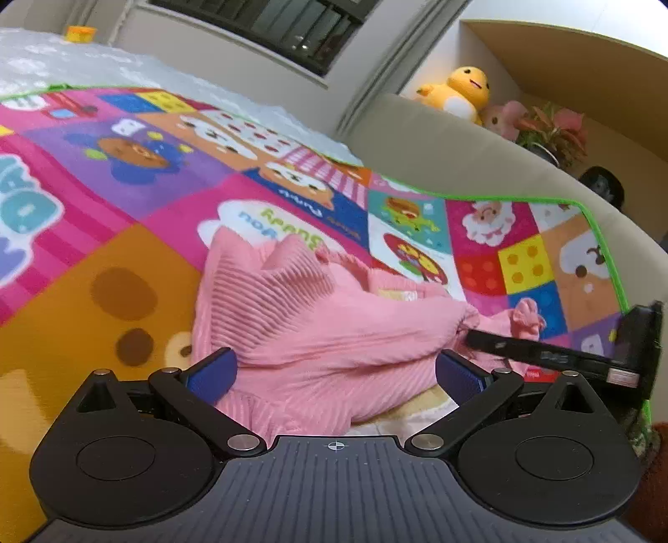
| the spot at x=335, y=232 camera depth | 385 millimetres |
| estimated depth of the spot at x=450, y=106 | 1092 millimetres |
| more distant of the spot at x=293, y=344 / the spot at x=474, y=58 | the spot at x=474, y=58 |
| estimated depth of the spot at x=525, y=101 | 1218 millimetres |
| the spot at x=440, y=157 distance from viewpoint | 795 millimetres |
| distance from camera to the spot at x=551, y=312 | 433 millimetres |
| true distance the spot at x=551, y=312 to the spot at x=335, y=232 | 383 millimetres |
